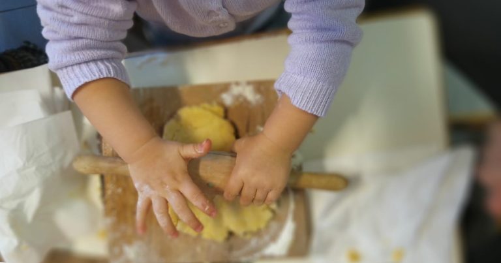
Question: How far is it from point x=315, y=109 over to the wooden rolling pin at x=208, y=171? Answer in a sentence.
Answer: A string stretched from point x=315, y=109 to the wooden rolling pin at x=208, y=171 would measure 0.143 metres.

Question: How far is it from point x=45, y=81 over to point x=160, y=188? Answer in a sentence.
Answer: A string stretched from point x=45, y=81 to point x=160, y=188 would measure 0.195 metres.

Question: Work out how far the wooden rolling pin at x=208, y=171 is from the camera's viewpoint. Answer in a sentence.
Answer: The z-distance from the camera to the wooden rolling pin at x=208, y=171 is 0.804 metres.

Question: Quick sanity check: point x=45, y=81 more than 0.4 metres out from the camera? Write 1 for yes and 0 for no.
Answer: 1

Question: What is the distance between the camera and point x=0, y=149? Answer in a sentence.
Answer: The distance from the camera to point x=0, y=149 comes out to 0.825 metres.

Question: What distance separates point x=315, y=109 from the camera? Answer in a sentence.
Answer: The z-distance from the camera to point x=315, y=109 is 0.776 metres.

